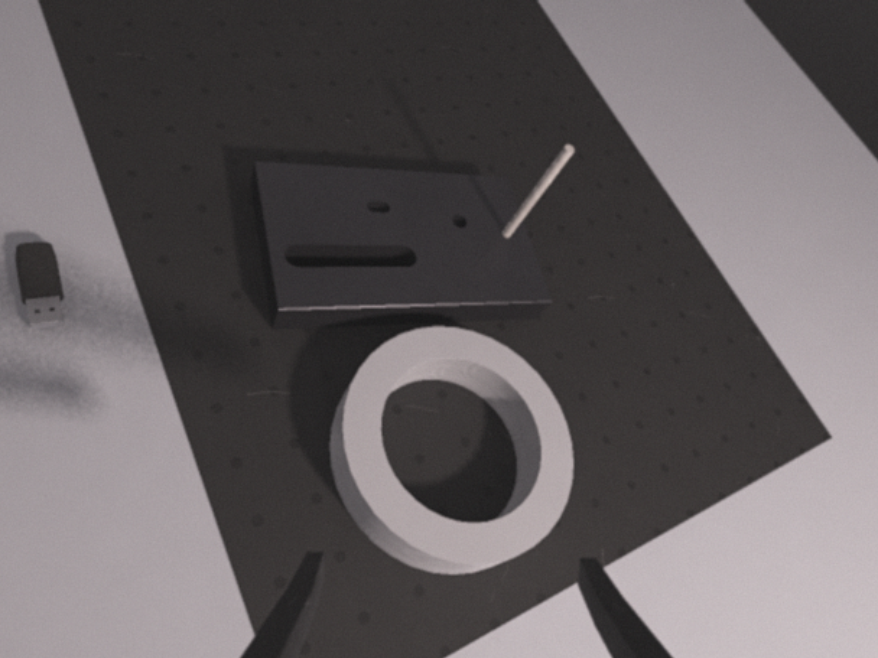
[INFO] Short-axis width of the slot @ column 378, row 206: 7 millimetres
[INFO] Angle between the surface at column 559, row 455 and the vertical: 90 deg
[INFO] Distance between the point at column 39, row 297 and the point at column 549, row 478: 228 millimetres
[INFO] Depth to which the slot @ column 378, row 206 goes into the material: 6 millimetres
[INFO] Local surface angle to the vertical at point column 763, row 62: 90 deg
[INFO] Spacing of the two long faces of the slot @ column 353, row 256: 13 millimetres
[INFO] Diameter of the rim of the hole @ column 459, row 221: 9 millimetres
